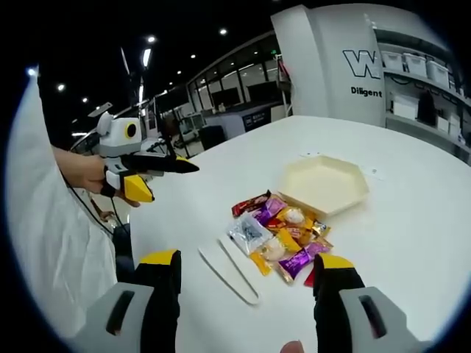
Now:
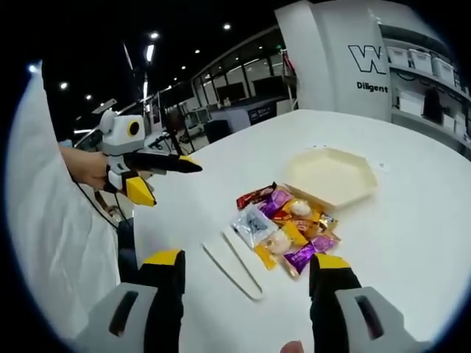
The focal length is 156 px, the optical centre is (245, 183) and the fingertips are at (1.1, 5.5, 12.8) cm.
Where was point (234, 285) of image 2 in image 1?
[230, 290]
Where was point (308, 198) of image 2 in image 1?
[301, 206]
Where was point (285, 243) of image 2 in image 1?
[280, 250]
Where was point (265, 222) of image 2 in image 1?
[259, 230]
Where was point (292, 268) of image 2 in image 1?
[286, 273]
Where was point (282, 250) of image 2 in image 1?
[277, 257]
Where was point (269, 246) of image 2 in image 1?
[264, 253]
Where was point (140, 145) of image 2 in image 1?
[137, 147]
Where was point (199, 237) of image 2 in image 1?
[196, 244]
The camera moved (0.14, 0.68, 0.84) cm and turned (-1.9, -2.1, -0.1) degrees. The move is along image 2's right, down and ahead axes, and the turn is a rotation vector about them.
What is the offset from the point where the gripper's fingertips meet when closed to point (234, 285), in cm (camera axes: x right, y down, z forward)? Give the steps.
Same point in image 1: (230, 290)
Lens distortion: too large to triangulate
Estimated depth ≈ 18.5 cm
Right of the camera ≈ -1.5 cm
Down from the camera ≈ 14.4 cm
Offset = (right, down, depth) − fingertips = (-1.5, 14.4, 18.5) − (1.1, 5.5, 12.8) = (-2.6, 8.9, 5.7) cm
Is that point where the fingertips would close? no
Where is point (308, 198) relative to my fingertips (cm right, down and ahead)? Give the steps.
Same point in image 1: (301, 206)
Lens distortion: small
With the camera's turn undone = (301, 206) rotated by (1.9, 2.1, 0.1) degrees = (307, 201)
Shift in y = 201 − 198 = 3 px, too small to triangulate
Estimated depth ≈ 26.2 cm
Right of the camera ≈ 11.3 cm
Down from the camera ≈ 2.7 cm
Offset = (right, down, depth) − fingertips = (11.3, 2.7, 26.2) − (1.1, 5.5, 12.8) = (10.2, -2.8, 13.4) cm
Is that point where the fingertips would close? no
